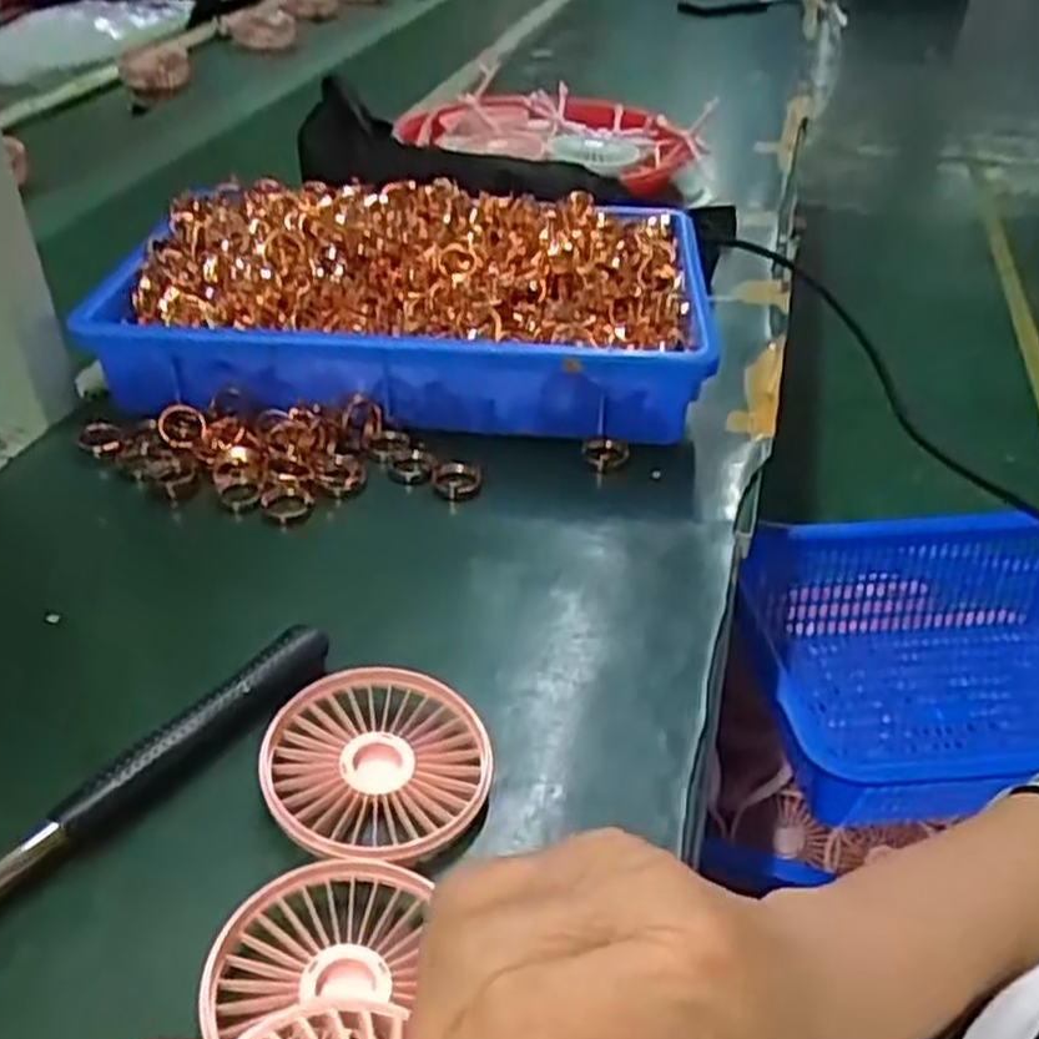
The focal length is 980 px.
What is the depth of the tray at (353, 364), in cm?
64.6
